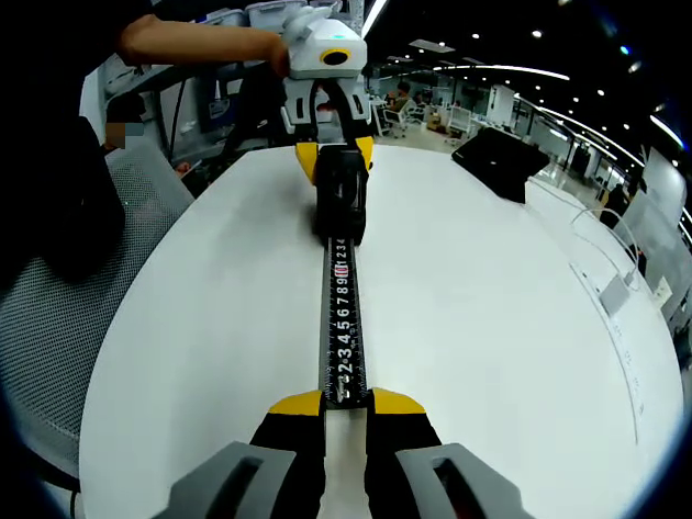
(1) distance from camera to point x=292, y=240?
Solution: 23.5 cm
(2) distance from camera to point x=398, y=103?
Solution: 372.7 cm
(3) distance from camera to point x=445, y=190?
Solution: 35.1 cm
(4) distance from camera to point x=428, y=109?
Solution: 414.1 cm
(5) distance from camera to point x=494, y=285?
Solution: 19.4 cm
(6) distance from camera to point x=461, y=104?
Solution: 413.7 cm
